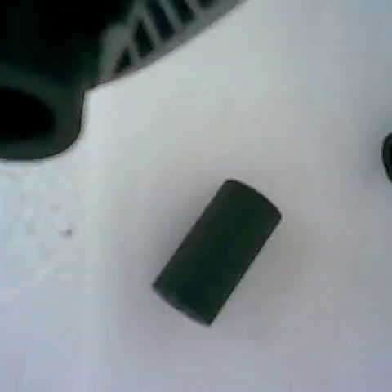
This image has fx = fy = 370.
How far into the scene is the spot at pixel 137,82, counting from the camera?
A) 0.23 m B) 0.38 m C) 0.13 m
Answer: A
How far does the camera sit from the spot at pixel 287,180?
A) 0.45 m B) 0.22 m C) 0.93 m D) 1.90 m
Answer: B
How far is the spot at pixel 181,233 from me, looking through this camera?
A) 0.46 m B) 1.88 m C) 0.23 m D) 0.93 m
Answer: C
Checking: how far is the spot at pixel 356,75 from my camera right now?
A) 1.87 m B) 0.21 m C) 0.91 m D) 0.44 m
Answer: B
